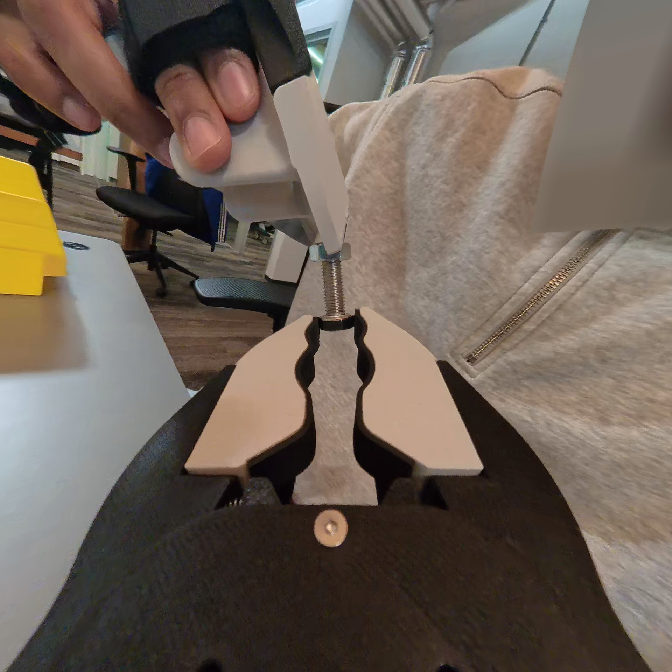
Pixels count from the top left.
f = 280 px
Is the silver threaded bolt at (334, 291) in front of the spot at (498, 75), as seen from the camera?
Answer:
Yes
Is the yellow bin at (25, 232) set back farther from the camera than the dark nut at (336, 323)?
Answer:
Yes
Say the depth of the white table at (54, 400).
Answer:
20.3 centimeters
